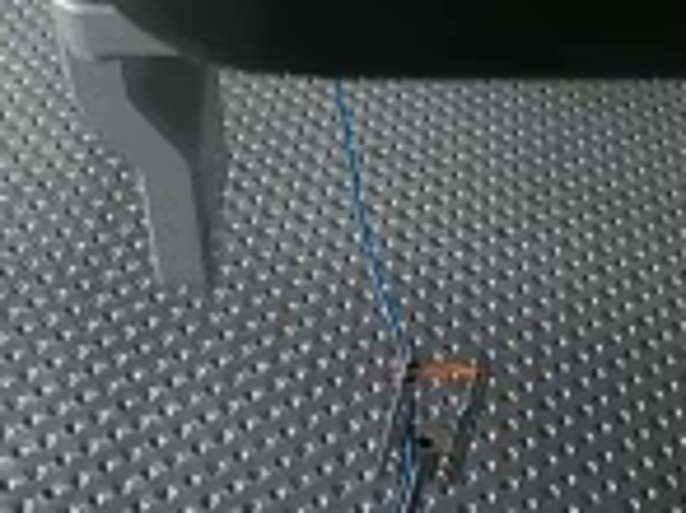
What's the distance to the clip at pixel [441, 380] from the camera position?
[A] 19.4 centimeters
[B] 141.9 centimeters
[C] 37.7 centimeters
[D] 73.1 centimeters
D
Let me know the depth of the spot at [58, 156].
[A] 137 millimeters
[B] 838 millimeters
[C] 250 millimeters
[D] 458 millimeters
B
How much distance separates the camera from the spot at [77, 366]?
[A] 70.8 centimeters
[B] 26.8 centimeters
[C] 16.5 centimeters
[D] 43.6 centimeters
A
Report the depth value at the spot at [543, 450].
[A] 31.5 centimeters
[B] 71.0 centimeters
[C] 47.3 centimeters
B
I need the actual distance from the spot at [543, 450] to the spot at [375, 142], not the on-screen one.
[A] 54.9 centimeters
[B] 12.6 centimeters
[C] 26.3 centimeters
C
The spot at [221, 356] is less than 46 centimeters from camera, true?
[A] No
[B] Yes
A
